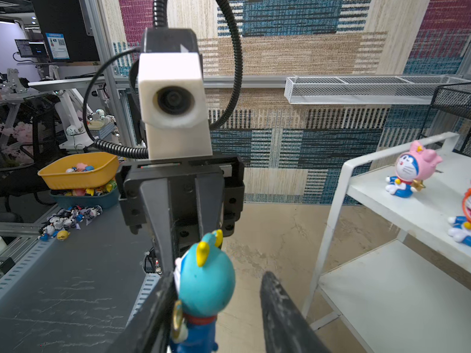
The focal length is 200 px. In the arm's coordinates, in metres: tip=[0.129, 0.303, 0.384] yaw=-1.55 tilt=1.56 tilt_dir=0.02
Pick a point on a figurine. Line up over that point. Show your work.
Figurine: pixel (416, 163)
Going straight down, the gripper lands: below the image
Gap right in the image ≈ 0.187 m
Gap up in the image ≈ 0.107 m
Image right, in the arm's axes = (cos(yaw), sin(yaw)) = (cos(-1.55), sin(-1.55)) = (0.021, -1.000)
Image up, in the arm's axes = (-sin(yaw), cos(yaw)) = (1.000, 0.021)
Move = gap right · image right + gap up · image up = 0.187 · (0.021, -1.000) + 0.107 · (1.000, 0.021) = (0.111, -0.185) m
Target = tip + move = (0.129, 0.303) + (0.111, -0.185) = (0.240, 0.118) m
Length of the move = √(0.111² + (-0.185)²) = 0.216 m
Lined up to begin with (within 0.02 m)? 0.216 ≥ 0.02, so no
